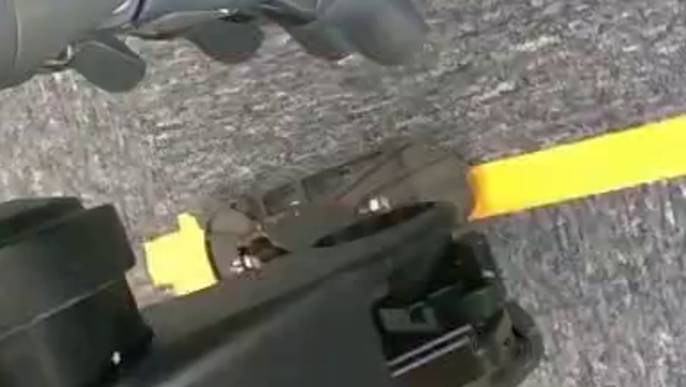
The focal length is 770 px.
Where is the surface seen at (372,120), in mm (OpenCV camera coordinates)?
(22, -59, 635)

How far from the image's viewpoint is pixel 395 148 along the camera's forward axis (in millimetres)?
623

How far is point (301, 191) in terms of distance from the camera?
638mm

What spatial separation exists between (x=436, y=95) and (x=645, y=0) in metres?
0.164

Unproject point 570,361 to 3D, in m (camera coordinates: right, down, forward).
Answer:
(0.183, 0.137, 0.637)

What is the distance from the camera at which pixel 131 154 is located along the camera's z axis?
0.671m

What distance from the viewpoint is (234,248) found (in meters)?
0.645

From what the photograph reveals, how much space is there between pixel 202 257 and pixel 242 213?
0.061 metres

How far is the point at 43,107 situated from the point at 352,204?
0.299 metres

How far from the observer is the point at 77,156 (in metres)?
0.679

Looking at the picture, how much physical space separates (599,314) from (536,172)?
0.125 meters

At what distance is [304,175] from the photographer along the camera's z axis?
651 millimetres

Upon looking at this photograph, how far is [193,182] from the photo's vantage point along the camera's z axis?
0.666 metres

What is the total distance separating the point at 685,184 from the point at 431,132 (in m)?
0.193

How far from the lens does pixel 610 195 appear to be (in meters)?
0.614

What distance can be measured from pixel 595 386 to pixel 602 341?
3.8 cm

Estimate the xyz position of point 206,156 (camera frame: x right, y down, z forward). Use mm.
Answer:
(-120, -32, 661)

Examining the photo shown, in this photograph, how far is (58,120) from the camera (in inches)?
26.65
